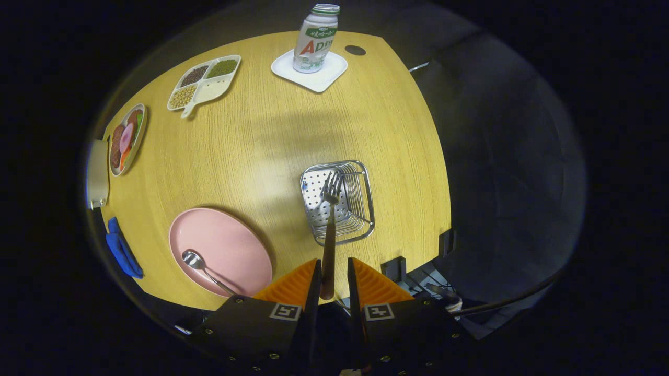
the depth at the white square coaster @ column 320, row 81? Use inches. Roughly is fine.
About 10 in.
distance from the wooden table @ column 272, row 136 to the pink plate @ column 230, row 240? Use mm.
About 215 mm.
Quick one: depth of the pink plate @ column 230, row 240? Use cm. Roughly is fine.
About 23 cm.
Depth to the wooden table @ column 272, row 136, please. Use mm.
About 255 mm.
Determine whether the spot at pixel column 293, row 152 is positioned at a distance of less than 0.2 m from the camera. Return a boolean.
False
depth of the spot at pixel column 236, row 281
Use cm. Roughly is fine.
About 23 cm.
